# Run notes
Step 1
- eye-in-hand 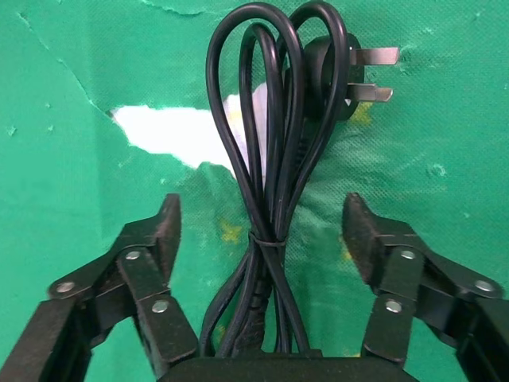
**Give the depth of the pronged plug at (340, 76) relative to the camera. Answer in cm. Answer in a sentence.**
The camera's distance to the pronged plug at (340, 76) comes out to 13.3 centimeters.

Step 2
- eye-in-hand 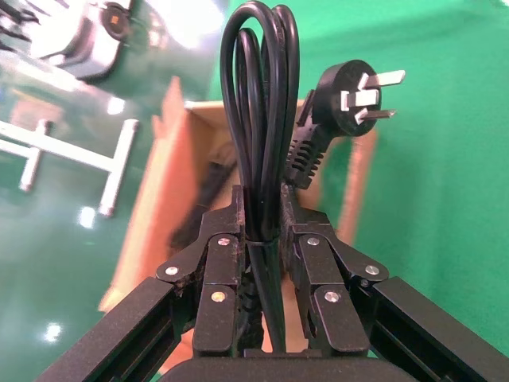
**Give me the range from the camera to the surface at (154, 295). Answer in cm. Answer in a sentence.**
The camera's distance to the surface at (154, 295) comes out to 9.7 centimeters.

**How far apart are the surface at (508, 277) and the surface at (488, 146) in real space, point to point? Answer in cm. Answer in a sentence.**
The distance from the surface at (508, 277) to the surface at (488, 146) is 9.1 centimeters.

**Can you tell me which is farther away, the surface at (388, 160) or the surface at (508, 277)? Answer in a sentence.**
Ranking the surface at (388, 160) and the surface at (508, 277) by depth, the farther comes out as the surface at (388, 160).

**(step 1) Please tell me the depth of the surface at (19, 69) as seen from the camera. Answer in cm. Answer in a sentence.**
From the lens, the surface at (19, 69) is about 21.4 centimeters away.

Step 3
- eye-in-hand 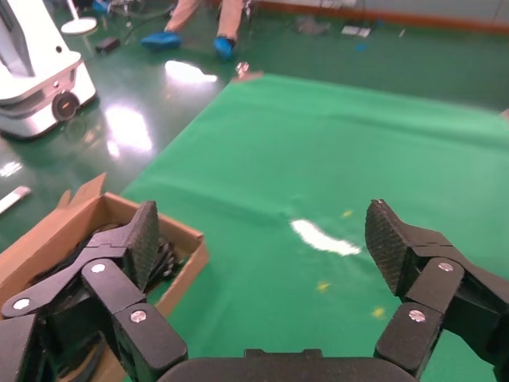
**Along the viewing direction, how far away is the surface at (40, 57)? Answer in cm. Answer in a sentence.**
The camera is separated from the surface at (40, 57) by 178.3 centimeters.

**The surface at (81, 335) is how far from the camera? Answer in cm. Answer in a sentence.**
The surface at (81, 335) appears at a camera distance of 10.3 centimeters.

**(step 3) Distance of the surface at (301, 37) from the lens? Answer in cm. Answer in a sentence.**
In camera coordinates, the surface at (301, 37) has a depth of 269.3 centimeters.

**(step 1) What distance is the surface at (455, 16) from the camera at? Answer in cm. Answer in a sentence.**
The surface at (455, 16) lies at roughly 15.8 centimeters from the camera.

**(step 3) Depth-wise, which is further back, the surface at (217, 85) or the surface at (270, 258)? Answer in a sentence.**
Checking the surface at (217, 85) against the surface at (270, 258), the farther from the camera turns out to be the surface at (217, 85).

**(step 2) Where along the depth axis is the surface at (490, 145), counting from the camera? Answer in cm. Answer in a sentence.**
The surface at (490, 145) has a depth from the camera of 25.1 centimeters.

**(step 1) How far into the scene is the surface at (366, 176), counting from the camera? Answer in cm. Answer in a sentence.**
The surface at (366, 176) sits 17.7 centimeters from the camera.

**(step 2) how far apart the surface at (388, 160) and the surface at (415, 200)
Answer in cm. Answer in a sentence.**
The surface at (415, 200) lies at a distance from the surface at (388, 160) of about 4.0 centimeters.

